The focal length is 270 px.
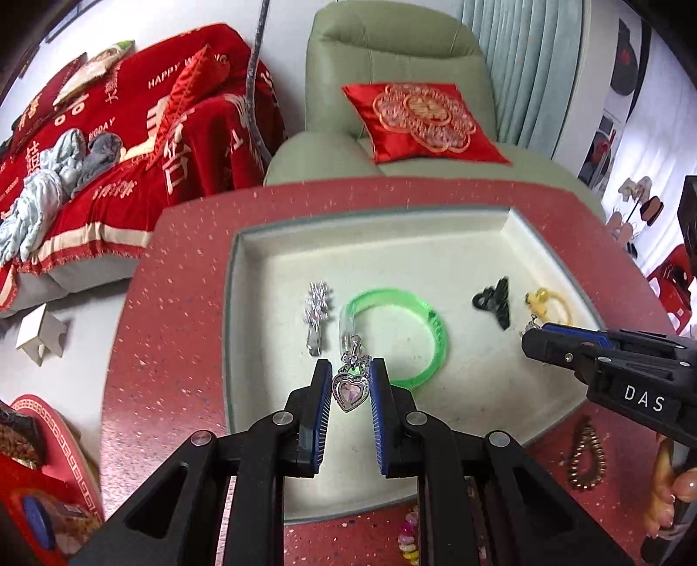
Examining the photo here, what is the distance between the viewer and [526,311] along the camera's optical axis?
205 mm

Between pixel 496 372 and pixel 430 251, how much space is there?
12.7cm

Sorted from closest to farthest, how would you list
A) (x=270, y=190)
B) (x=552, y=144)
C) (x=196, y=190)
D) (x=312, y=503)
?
(x=312, y=503) < (x=270, y=190) < (x=196, y=190) < (x=552, y=144)

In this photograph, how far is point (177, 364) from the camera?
171mm

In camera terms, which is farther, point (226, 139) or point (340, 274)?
point (226, 139)

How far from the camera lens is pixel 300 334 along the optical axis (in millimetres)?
188

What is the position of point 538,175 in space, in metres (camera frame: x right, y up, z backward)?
(0.553, 0.364, -0.595)

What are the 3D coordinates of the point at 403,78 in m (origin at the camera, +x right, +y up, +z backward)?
(0.183, 0.776, -0.701)

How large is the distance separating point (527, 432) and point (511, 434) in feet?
0.046

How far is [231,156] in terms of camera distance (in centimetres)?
51.6

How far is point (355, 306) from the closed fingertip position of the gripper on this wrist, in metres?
0.071

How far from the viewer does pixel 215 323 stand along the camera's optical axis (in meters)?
0.195

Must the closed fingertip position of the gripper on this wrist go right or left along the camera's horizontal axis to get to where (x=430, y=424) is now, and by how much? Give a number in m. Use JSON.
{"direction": "right", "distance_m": 0.024}

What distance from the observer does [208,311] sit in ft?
0.660

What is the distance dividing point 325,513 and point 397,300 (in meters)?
0.153

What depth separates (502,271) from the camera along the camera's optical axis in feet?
0.772

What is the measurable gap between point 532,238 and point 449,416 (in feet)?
0.677

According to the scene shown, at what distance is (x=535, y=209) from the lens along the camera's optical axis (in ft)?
1.073

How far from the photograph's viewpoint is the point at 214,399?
0.520 feet

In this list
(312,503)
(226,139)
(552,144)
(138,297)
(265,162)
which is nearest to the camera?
(312,503)

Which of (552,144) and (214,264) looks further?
(552,144)

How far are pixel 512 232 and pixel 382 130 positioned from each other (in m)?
0.516

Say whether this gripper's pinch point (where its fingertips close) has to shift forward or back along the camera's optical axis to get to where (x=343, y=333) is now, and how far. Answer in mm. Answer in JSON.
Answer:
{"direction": "forward", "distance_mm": 54}

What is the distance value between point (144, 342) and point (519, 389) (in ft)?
0.994

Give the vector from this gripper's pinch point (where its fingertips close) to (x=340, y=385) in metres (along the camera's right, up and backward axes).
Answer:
(-0.005, -0.005, 0.011)

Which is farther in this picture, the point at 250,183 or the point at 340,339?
the point at 250,183

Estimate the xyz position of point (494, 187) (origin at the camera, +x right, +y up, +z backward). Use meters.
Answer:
(0.224, 0.174, -0.354)
